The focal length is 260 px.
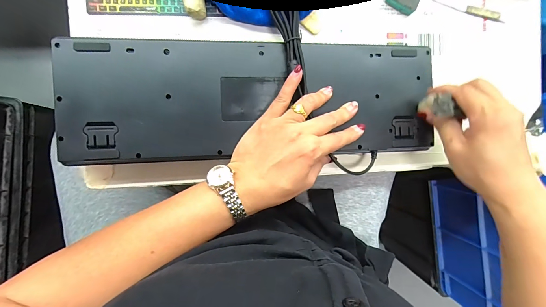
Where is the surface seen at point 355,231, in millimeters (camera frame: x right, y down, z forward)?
(127, 119, 394)

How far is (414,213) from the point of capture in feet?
2.631

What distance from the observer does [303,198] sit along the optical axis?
423 millimetres

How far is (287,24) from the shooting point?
28.8 centimetres

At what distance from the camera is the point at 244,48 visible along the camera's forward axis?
0.964 feet

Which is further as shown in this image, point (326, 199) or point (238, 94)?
point (326, 199)

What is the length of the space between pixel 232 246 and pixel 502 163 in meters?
0.265

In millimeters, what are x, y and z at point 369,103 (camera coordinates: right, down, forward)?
(119, -61, 318)

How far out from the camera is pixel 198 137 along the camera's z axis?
287 mm

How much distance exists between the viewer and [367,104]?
31.7cm

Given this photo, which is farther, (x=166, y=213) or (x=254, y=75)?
(x=254, y=75)

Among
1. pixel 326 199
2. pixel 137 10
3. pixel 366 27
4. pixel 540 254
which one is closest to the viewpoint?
pixel 540 254

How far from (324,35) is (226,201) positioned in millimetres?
247

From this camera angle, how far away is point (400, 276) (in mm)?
836

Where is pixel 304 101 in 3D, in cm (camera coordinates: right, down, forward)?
(3.3, -5.4, 26.6)

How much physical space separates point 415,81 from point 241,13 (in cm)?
23.3

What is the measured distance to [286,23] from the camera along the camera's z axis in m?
0.288

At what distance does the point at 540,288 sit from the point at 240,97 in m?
0.349

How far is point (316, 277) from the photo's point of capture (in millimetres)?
186

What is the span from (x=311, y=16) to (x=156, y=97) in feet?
0.708

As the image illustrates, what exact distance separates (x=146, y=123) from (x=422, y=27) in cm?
38.1

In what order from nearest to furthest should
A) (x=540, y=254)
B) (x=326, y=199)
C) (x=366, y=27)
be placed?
1. (x=540, y=254)
2. (x=366, y=27)
3. (x=326, y=199)

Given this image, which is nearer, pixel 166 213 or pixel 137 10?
pixel 166 213
